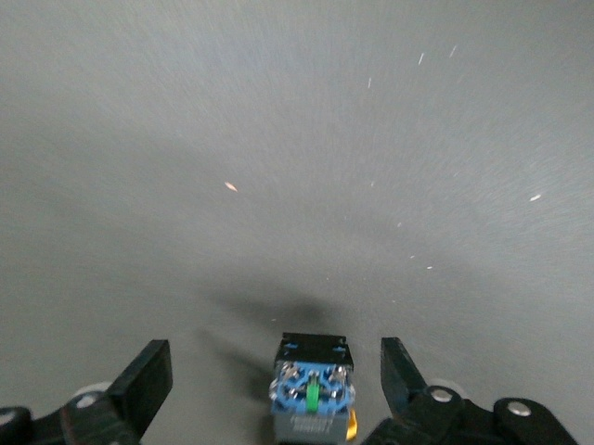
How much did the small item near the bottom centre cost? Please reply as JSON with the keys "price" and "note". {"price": null, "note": "The price can't be told from the photo."}
Camera-to-pixel <378, 243> range in millimeters? 177mm
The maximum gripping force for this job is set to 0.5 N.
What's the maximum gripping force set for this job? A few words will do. 0.5 N maximum
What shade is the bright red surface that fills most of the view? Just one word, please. Grey
What's the depth to the blue-bodied switch at pixel <314, 385> in millimeters? 158mm
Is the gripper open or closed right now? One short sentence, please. The gripper is open.
